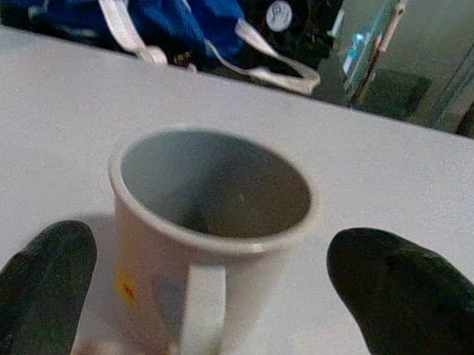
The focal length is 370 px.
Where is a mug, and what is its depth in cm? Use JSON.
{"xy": [213, 208], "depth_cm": 18.6}
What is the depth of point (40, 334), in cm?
6.7
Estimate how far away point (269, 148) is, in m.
0.168
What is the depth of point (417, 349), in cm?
7.1
